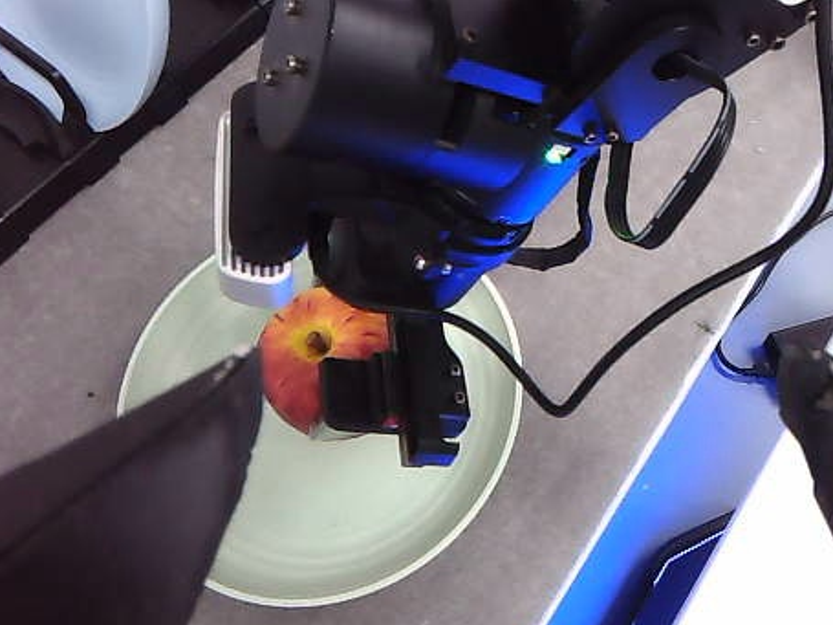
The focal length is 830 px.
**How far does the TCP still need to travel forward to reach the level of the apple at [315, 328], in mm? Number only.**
226

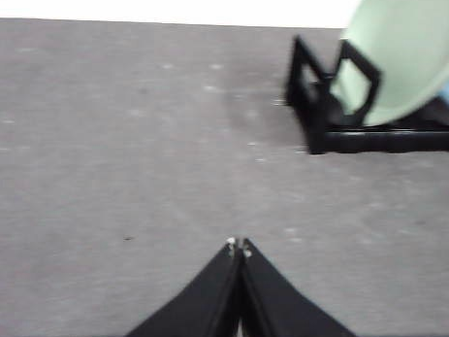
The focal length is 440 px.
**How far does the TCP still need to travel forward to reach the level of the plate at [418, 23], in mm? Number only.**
347

